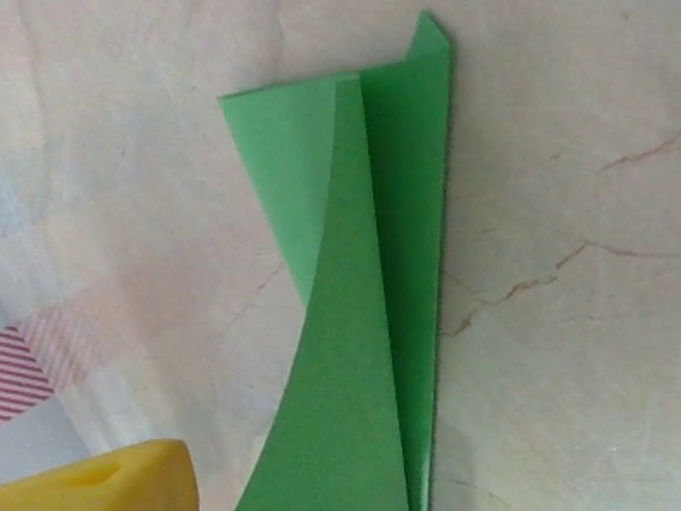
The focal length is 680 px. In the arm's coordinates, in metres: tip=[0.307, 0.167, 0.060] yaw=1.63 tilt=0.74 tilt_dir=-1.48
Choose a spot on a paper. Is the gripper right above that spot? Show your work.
Paper: at (343, 152)
Spot straight below the gripper: (629, 310)
Gap right in the picture ≈ -0.065 m
Gap up in the picture ≈ 0.019 m
Picture right, in the arm's axes = (cos(yaw), sin(yaw)) = (cos(1.63), sin(1.63)) = (-0.059, 0.998)
Picture up, in the arm's axes = (-sin(yaw), cos(yaw)) = (-0.998, -0.059)
Move = gap right * picture right + gap up * picture up = -0.065 * (-0.059, 0.998) + 0.019 * (-0.998, -0.059) = (-0.015, -0.066) m
New position = tip + move = (0.307, 0.167) + (-0.015, -0.066) = (0.292, 0.101) m
Length of the move = sqrt((-0.015)^2 + (-0.066)^2) = 0.068 m
Lined up (within 0.02 m)? 0.068 >= 0.02, so no
